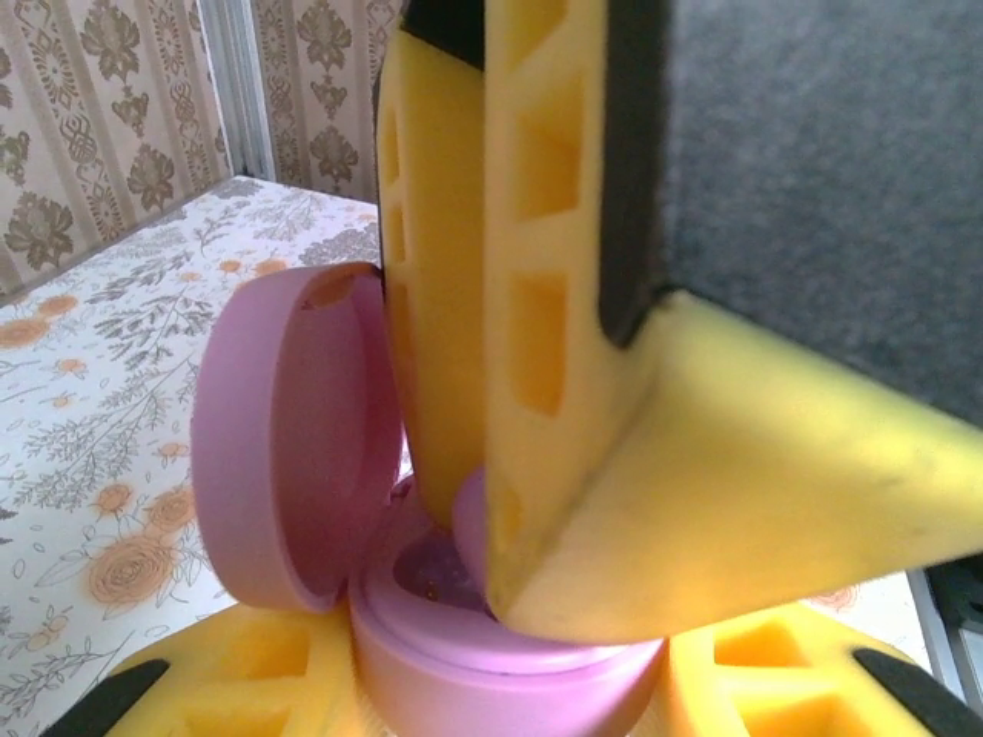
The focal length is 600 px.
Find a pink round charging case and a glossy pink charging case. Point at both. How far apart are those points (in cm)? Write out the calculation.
Pink round charging case: pixel (295, 423), depth ≈ 7.2 cm
Glossy pink charging case: pixel (309, 522), depth ≈ 7.2 cm
Offset across the image ≈ 1.2 cm
Depth offset = 7.2 - 7.2 = 0.0 cm
Distance = √(offset across the image² + depth offset²) = √(1.2² + 0.0²) = 1.2 cm
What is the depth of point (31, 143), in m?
0.523
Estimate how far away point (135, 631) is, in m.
0.301
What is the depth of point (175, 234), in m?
0.611
